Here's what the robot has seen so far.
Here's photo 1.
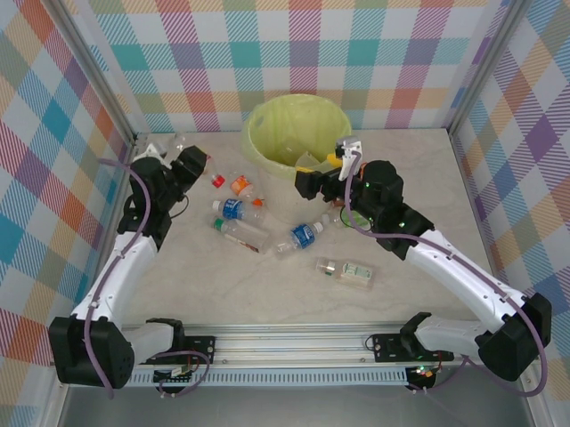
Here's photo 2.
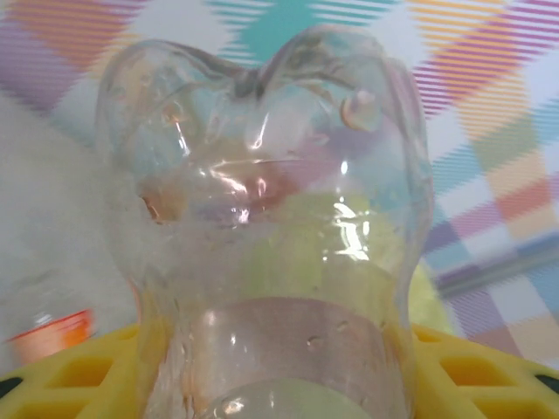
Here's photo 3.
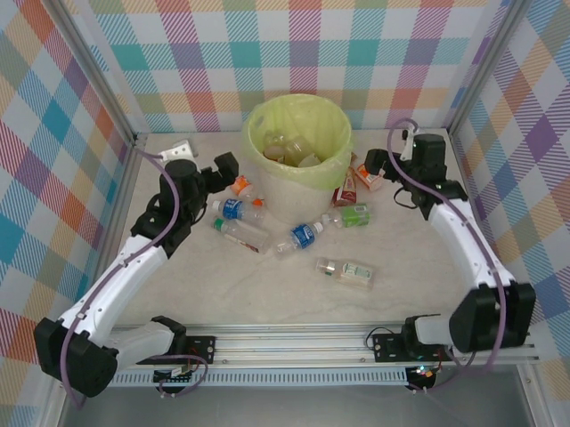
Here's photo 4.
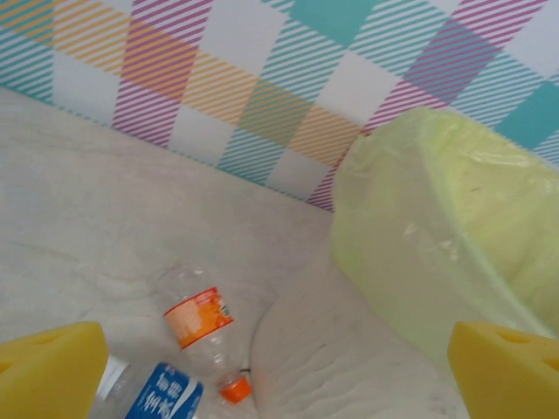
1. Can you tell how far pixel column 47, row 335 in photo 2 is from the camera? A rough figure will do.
About 29 centimetres.
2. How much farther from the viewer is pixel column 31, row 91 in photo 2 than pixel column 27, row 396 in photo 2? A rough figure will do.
About 37 centimetres.
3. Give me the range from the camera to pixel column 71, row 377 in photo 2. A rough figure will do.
About 6 centimetres.
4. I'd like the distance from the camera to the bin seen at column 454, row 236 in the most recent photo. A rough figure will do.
About 16 centimetres.
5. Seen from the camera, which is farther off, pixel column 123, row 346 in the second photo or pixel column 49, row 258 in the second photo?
Pixel column 49, row 258 in the second photo.
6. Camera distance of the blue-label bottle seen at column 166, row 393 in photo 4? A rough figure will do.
About 28 centimetres.
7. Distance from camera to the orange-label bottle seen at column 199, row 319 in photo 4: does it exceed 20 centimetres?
Yep.
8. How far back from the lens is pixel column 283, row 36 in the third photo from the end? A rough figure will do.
About 40 centimetres.
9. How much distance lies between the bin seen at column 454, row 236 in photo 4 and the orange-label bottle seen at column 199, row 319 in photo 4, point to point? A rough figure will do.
About 26 centimetres.
